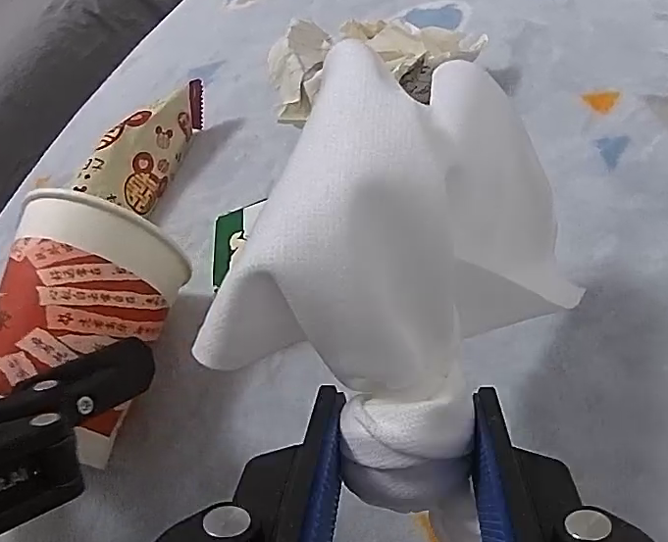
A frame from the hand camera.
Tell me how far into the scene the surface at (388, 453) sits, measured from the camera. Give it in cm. about 10.0 cm
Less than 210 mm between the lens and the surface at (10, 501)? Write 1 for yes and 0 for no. 1
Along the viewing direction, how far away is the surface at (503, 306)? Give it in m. about 0.113 m
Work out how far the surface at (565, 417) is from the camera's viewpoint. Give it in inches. about 6.0 in
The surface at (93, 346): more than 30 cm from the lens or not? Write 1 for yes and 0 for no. 0
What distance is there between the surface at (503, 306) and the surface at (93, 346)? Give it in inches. about 5.1 in
